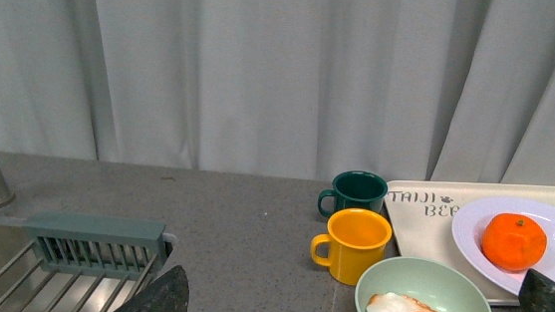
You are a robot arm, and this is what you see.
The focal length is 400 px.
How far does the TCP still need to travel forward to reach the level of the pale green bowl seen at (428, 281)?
26.6 centimeters
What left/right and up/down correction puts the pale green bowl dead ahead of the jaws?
11.9 centimeters right, 22.7 centimeters down
